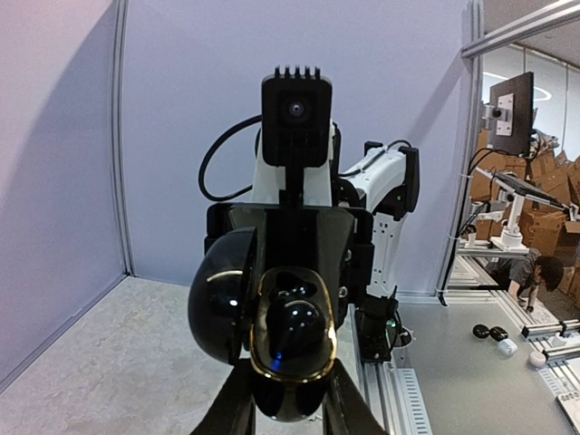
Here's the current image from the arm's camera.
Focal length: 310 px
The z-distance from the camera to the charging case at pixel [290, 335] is 0.071 meters.
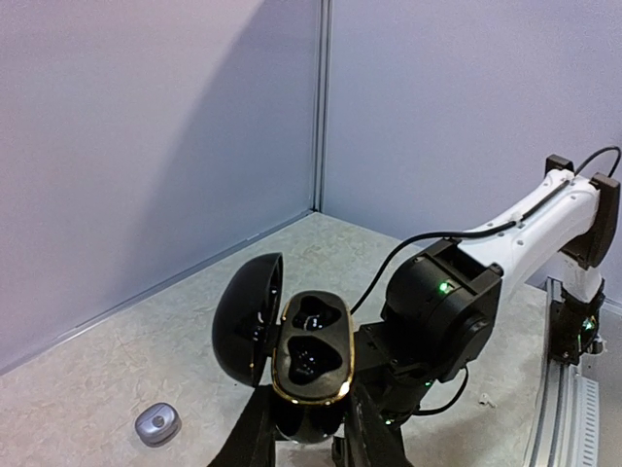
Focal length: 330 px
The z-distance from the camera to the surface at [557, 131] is 0.587 meters.
